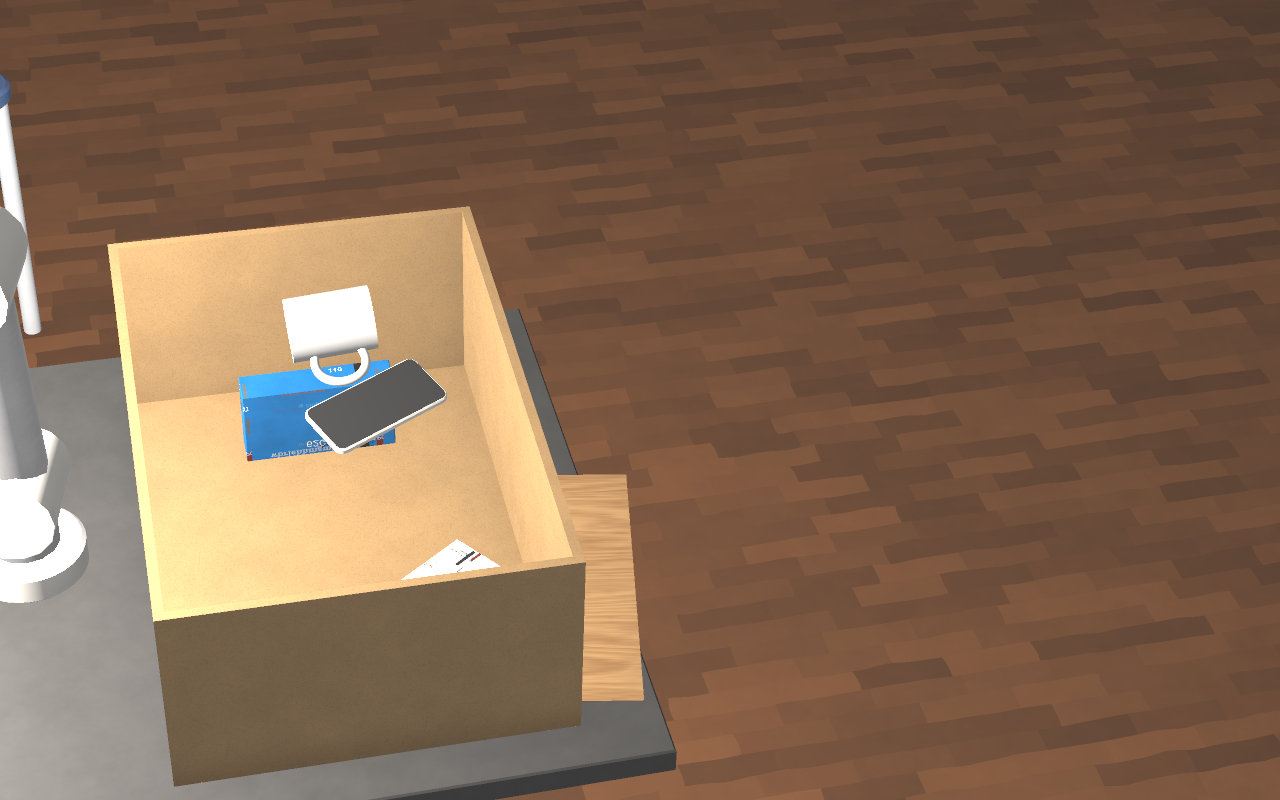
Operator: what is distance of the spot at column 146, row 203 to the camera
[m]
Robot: Close to 4.25 meters.
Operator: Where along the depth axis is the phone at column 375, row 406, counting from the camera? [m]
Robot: Its depth is about 2.62 meters.
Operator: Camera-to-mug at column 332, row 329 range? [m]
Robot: About 2.63 meters from the camera.
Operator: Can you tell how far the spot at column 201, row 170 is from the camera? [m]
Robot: Close to 4.33 meters.
